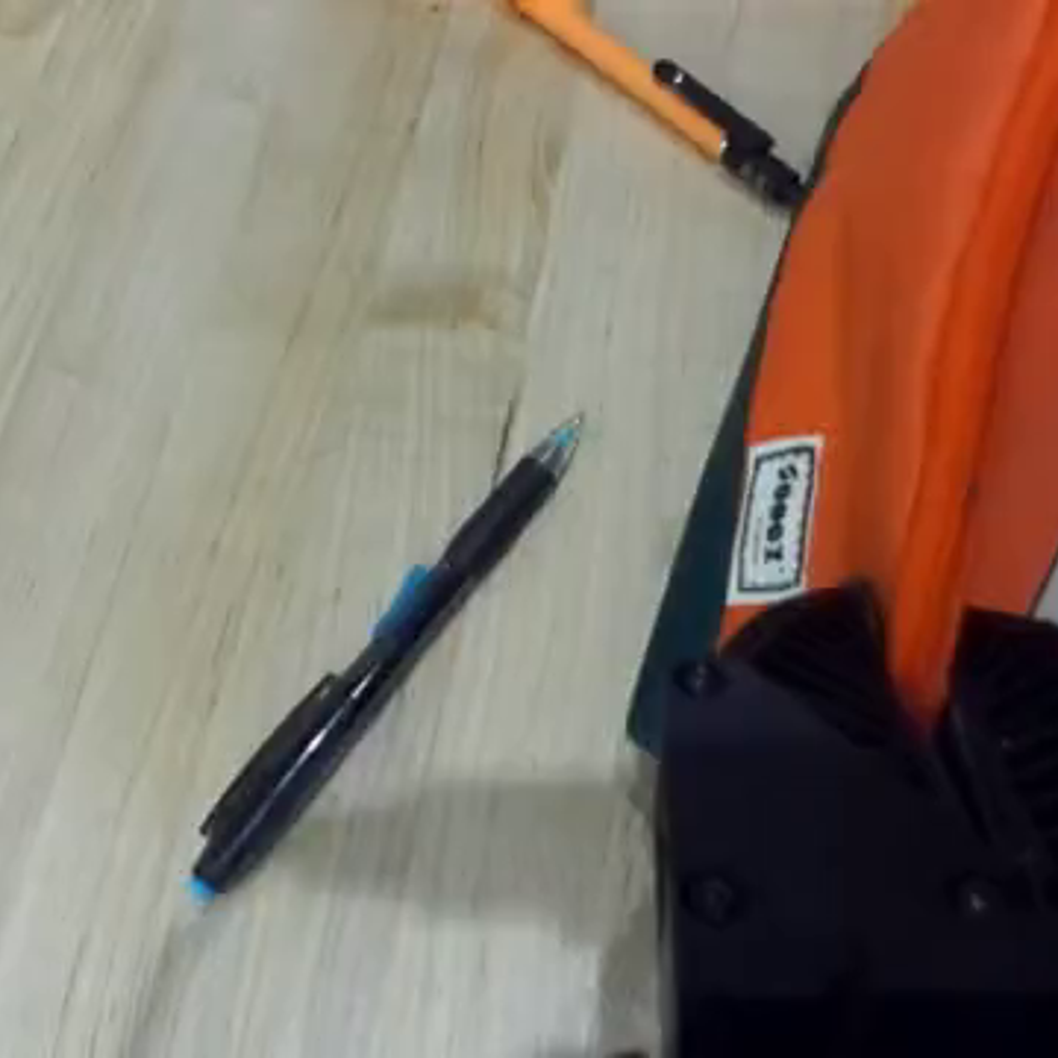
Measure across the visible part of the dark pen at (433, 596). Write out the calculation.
Actual span: about 14.3 cm
Edges: (195, 882), (577, 424)
Span in pixels = sqrt((577 - 195)^2 + (882 - 424)^2) = 596 px
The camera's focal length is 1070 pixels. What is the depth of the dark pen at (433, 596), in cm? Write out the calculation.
Depth = focal length * actual span / span in pixels = 1070 * 14.3 / 596 = 25.7 cm
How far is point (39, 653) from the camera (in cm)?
27.1
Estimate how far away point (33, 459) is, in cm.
29.0
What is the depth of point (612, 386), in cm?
29.3
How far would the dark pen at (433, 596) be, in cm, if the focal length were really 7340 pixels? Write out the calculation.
Depth = focal length * actual span / span in pixels = 7340 * 14.3 / 596 = 176.1 cm
